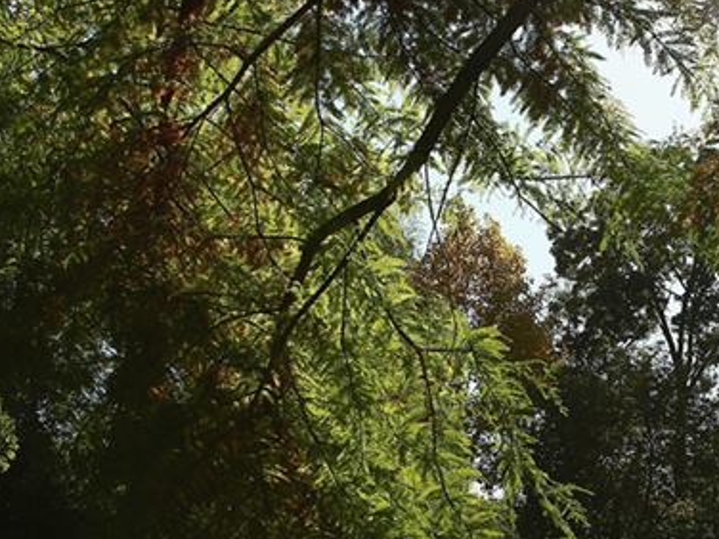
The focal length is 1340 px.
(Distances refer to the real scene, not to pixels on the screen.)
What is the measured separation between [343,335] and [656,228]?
114cm

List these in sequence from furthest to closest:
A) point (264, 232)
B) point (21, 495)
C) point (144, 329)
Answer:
point (21, 495) → point (264, 232) → point (144, 329)

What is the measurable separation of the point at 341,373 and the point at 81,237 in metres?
0.86

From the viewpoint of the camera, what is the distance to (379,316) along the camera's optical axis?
173 inches

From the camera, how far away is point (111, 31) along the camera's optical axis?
4011 mm

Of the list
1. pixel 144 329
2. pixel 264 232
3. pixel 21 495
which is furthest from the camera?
pixel 21 495

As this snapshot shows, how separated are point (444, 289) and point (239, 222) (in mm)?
1122

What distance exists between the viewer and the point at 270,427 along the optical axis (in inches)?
145

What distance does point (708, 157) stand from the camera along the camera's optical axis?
162 inches

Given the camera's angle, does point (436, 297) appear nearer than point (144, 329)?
No

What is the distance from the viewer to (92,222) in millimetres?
3848

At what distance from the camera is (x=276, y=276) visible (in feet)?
13.6

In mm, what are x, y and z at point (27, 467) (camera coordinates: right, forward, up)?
(-5582, 23386, -3373)

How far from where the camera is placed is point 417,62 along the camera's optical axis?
4.00 meters

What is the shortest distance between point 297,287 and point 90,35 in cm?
132

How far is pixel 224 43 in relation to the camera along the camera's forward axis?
4157mm

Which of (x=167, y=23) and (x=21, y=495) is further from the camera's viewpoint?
(x=21, y=495)

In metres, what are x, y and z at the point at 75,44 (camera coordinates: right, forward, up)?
(-0.86, 4.26, 0.68)

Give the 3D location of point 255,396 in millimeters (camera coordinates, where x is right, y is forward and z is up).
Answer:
(-278, 3649, -343)

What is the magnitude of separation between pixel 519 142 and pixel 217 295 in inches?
45.7

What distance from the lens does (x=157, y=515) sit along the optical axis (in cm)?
329

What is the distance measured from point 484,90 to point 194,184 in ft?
3.05
